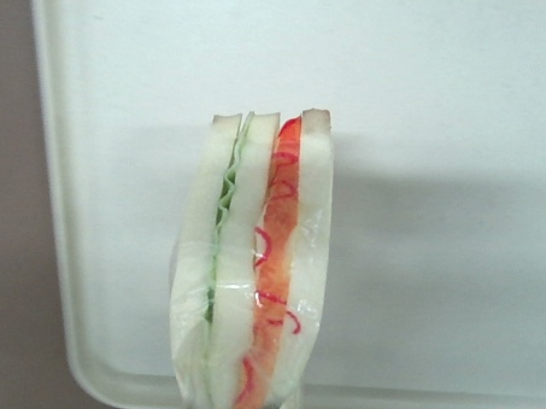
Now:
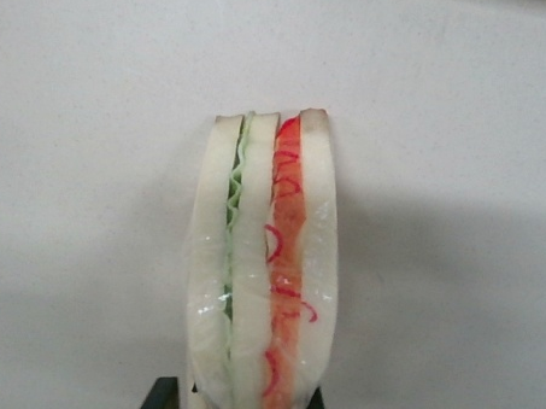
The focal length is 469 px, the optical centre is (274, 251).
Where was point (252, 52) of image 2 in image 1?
[376, 19]
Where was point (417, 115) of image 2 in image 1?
[519, 57]
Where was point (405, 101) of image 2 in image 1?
[508, 47]
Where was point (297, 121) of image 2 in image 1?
moved
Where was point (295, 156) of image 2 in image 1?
moved
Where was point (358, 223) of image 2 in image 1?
[470, 157]
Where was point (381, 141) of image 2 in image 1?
[488, 84]
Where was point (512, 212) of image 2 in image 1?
out of view
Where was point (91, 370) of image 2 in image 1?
hidden
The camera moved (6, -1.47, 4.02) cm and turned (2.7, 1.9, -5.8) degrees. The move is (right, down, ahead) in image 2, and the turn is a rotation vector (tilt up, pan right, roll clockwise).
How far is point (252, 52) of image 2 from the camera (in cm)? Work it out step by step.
Same point in image 1: (376, 19)
Lens distortion: small
Without the rotation = (376, 19) rotated by (-2.7, -1.9, 5.8) degrees = (379, 58)
Disparity in x = 379 - 252 = 127 px
Pixels from centre = 379 - 274 = 105 px
Depth = (focal length × move right - pixels from centre × move ahead) / disparity = (469 × 6 - 105 × 4.02) / 127 = (2814 - 422.1) / 127 = 2391.9 / 127 = 18.8 cm
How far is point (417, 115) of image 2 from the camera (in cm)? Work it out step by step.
Same point in image 1: (519, 57)
Lens distortion: small
Without the rotation = (519, 57) rotated by (-2.7, -1.9, 5.8) degrees = (512, 109)
Disparity in x = 512 - 417 = 95 px
Pixels from centre = 512 - 274 = 238 px
Depth = (focal length × move right - pixels from centre × move ahead) / disparity = (469 × 6 - 238 × 4.02) / 95 = (2814 - 956.76) / 95 = 1857.24 / 95 = 19.5 cm
